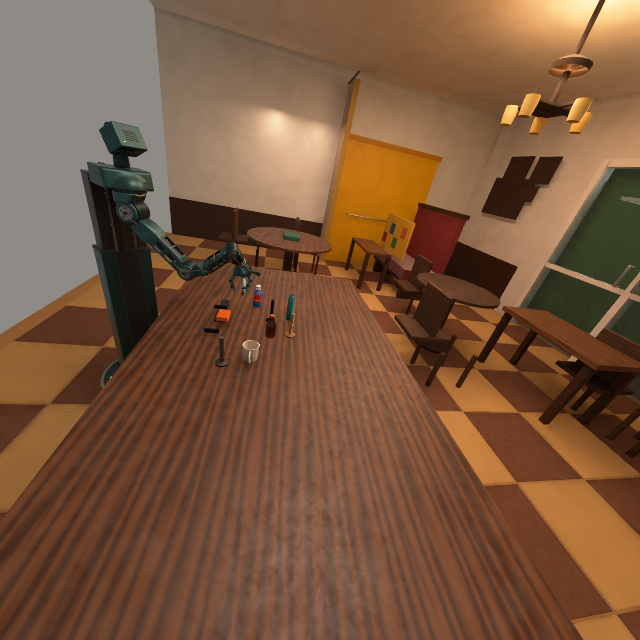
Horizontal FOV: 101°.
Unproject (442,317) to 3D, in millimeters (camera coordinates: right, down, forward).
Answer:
(1116, -23, 2392)

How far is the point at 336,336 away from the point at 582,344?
2.355 metres

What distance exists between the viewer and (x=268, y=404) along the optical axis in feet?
3.371

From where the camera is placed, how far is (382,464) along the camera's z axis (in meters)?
0.897

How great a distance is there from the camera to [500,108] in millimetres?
4649

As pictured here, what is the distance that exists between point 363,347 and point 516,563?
986mm

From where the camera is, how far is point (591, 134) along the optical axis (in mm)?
3657

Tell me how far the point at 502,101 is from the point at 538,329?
167.07 inches

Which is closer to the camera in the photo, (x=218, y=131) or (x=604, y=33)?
(x=604, y=33)

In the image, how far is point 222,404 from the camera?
986mm

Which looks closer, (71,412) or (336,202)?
(71,412)

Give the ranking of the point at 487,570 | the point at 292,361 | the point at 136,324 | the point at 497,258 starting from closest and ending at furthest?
the point at 487,570
the point at 292,361
the point at 136,324
the point at 497,258

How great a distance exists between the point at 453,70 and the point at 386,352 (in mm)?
4516

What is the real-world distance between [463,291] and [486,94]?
3.727m

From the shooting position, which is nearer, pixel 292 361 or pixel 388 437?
pixel 388 437

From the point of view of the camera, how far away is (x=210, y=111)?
14.398ft

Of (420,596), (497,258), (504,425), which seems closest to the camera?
(420,596)

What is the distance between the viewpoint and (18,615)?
1.608 feet

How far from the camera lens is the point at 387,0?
258.6 cm

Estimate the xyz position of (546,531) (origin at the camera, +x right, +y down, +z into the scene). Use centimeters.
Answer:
(135.8, 126.8, 157.4)

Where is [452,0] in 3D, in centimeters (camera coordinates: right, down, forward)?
(121.3, -292.6, 240.5)

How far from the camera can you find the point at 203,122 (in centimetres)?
444.7

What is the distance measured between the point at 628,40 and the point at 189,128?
18.044 feet
